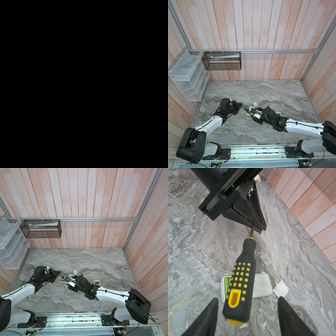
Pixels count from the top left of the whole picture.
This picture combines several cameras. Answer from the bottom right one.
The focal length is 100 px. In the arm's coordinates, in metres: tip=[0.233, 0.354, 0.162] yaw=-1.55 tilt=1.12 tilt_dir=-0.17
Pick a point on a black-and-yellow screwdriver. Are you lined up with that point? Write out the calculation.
Black-and-yellow screwdriver: pixel (241, 276)
Going straight down, the gripper lands at: (246, 302)
Gap right in the picture ≈ -0.008 m
Gap up in the picture ≈ 0.021 m
Picture right, in the arm's axes = (cos(yaw), sin(yaw)) = (cos(-1.55), sin(-1.55)) = (0.021, -1.000)
Picture up, in the arm's axes = (-sin(yaw), cos(yaw)) = (1.000, 0.021)
Move = gap right × picture right + gap up × picture up = -0.008 × (0.021, -1.000) + 0.021 × (1.000, 0.021) = (0.021, 0.008) m
Target = tip + move = (0.233, 0.354) + (0.021, 0.008) = (0.254, 0.362) m
Length of the move = √(0.021² + 0.008²) = 0.022 m
Lined up (within 0.02 m)? 0.022 ≥ 0.02, so no
